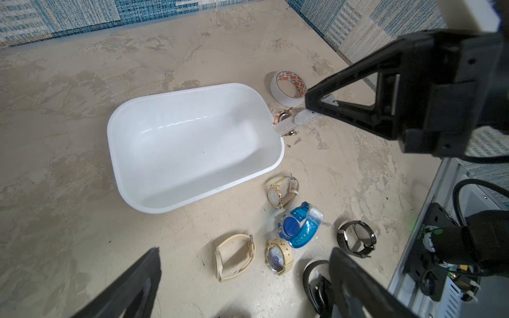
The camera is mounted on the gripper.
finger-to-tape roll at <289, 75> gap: 42.8 centimeters
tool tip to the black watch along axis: 13.7 centimeters
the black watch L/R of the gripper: right
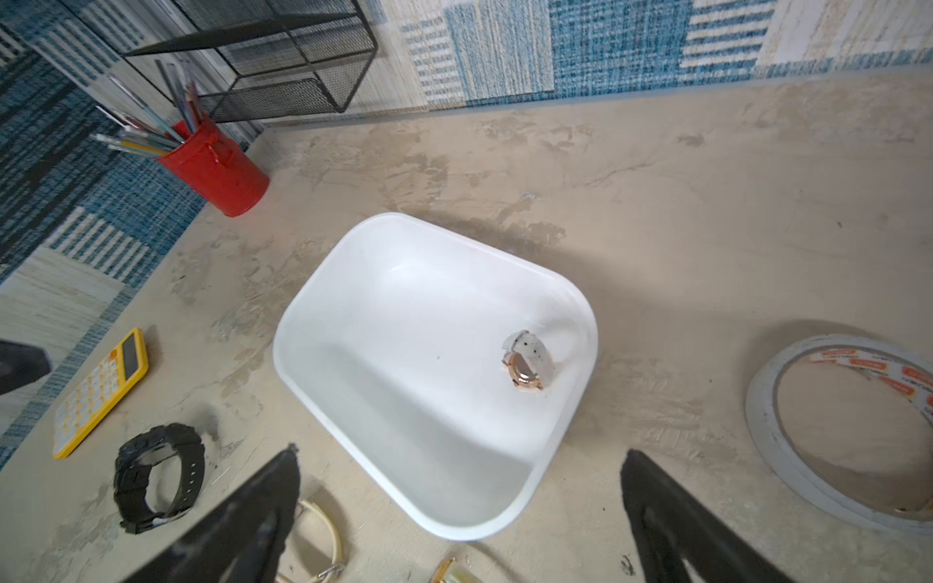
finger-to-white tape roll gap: 20.0 centimeters
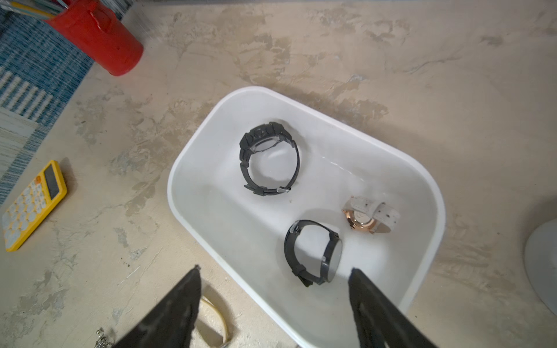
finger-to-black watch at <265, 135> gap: 16.3 centimeters
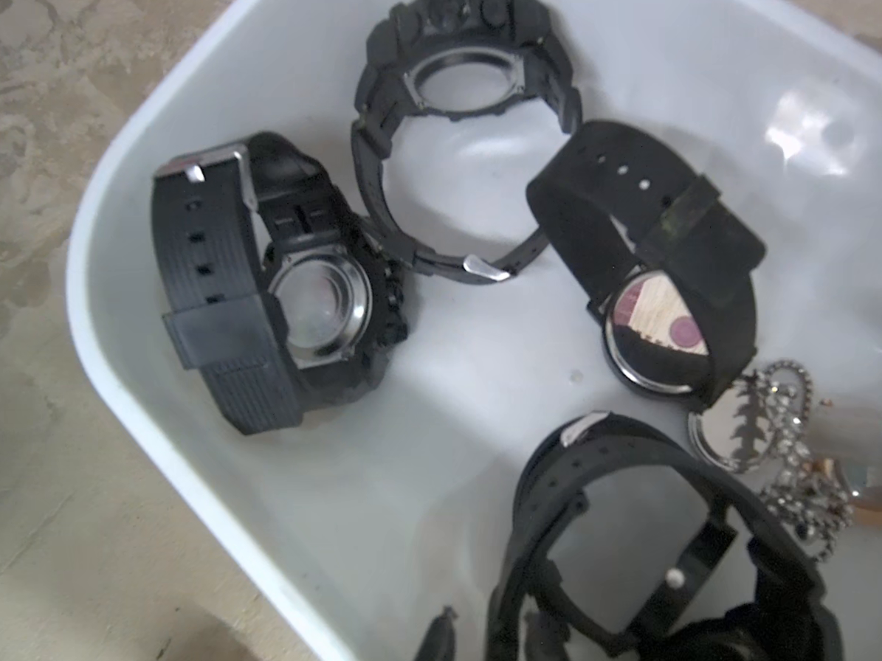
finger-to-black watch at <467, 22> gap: 15.4 centimeters
